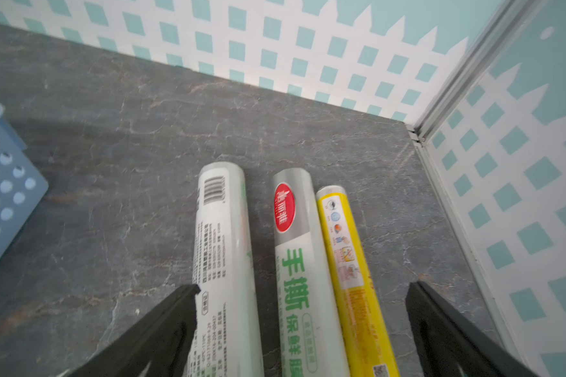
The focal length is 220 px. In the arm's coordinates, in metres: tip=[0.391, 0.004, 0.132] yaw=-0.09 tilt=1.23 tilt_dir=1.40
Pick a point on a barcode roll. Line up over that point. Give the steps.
Barcode roll: pixel (223, 237)
Spot straight below the gripper: (270, 347)
Gap right in the picture ≈ -0.052 m
Gap up in the picture ≈ 0.064 m
Picture right, in the arm's axes = (cos(yaw), sin(yaw)) = (cos(-0.09), sin(-0.09)) = (0.996, -0.090)
Picture up, in the arm's axes = (-sin(yaw), cos(yaw)) = (0.090, 0.996)
Move = gap right * picture right + gap up * picture up = -0.052 * (0.996, -0.090) + 0.064 * (0.090, 0.996) = (-0.046, 0.068) m
Target = tip + move = (0.391, 0.004) + (-0.046, 0.068) = (0.345, 0.072) m
Distance to move = sqrt((-0.046)^2 + 0.068^2) = 0.082 m
Lined up before the move (within 0.02 m)? 0.082 >= 0.02, so no
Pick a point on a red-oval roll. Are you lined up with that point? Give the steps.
Red-oval roll: pixel (295, 258)
Spot straight below the gripper: (270, 347)
Gap right in the picture ≈ 0.011 m
Gap up in the picture ≈ 0.054 m
Picture right, in the arm's axes = (cos(yaw), sin(yaw)) = (cos(-0.09), sin(-0.09)) = (0.996, -0.090)
Picture up, in the arm's axes = (-sin(yaw), cos(yaw)) = (0.090, 0.996)
Move = gap right * picture right + gap up * picture up = 0.011 * (0.996, -0.090) + 0.054 * (0.090, 0.996) = (0.016, 0.053) m
Target = tip + move = (0.391, 0.004) + (0.016, 0.053) = (0.407, 0.057) m
Distance to move = sqrt(0.016^2 + 0.053^2) = 0.055 m
Lined up (within 0.02 m)? 0.055 >= 0.02, so no
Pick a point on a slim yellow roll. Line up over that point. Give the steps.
Slim yellow roll: pixel (347, 268)
Spot straight below the gripper: (270, 347)
Gap right in the picture ≈ 0.061 m
Gap up in the picture ≈ 0.054 m
Picture right, in the arm's axes = (cos(yaw), sin(yaw)) = (cos(-0.09), sin(-0.09)) = (0.996, -0.090)
Picture up, in the arm's axes = (-sin(yaw), cos(yaw)) = (0.090, 0.996)
Move = gap right * picture right + gap up * picture up = 0.061 * (0.996, -0.090) + 0.054 * (0.090, 0.996) = (0.066, 0.048) m
Target = tip + move = (0.391, 0.004) + (0.066, 0.048) = (0.457, 0.052) m
Distance to move = sqrt(0.066^2 + 0.048^2) = 0.082 m
Lined up before the move (within 0.02 m)? 0.082 >= 0.02, so no
